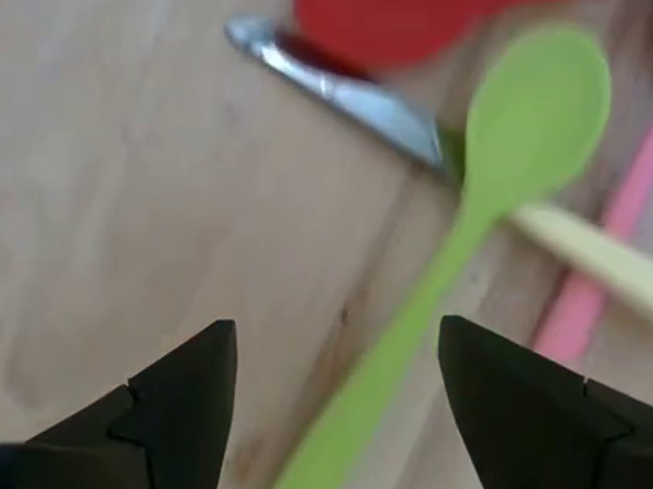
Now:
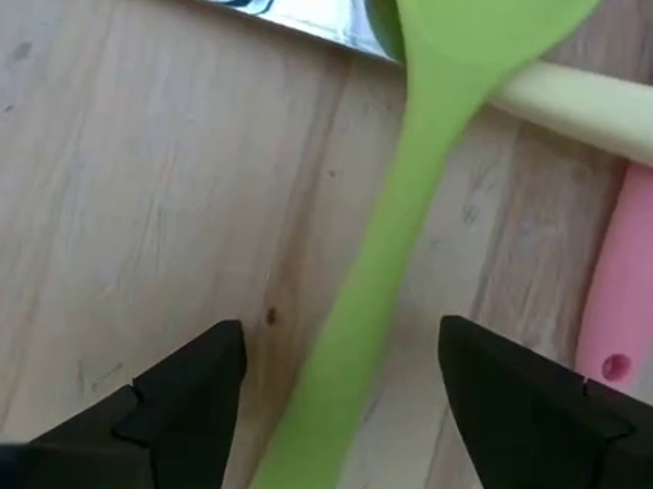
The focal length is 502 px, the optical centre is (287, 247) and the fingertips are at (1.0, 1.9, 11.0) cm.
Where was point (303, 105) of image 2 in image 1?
[390, 193]
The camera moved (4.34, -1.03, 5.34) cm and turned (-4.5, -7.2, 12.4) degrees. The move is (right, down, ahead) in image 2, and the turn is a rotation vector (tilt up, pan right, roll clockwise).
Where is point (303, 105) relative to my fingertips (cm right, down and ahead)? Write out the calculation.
Same point in image 1: (390, 193)
Lens distortion: small
Without the rotation = (390, 193) rotated by (4.5, 7.2, -12.4) degrees = (440, 121)
Disparity in x = 440 - 303 = 137 px
Pixels from centre = 440 - 287 = 153 px
Depth = (focal length * move right - pixels from centre * move ahead) / disparity = (502 * 4.34 - 153 * 5.34) / 137 = (2178.68 - 817.02) / 137 = 1361.66 / 137 = 9.9 cm
Right of the camera = (x - centre x) * depth / focal length = (303 - 287) * 9.9 / 502 = 0.3 cm
Down from the camera = (y - centre y) * depth / focal length = (105 - 247) * 9.9 / 502 = -2.8 cm
Offset = (right, down, depth) - fingertips = (0.3, -2.8, 9.9) - (1.0, 1.9, 11.0) = (-0.7, -4.7, -1.1) cm
Between the fingers? no
